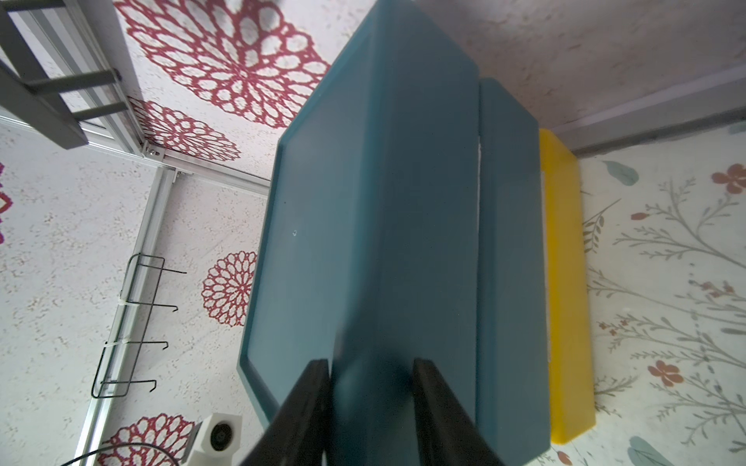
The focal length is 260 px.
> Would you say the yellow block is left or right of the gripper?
From what I can see, right.
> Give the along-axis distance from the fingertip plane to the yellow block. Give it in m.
About 0.056 meters along the axis.
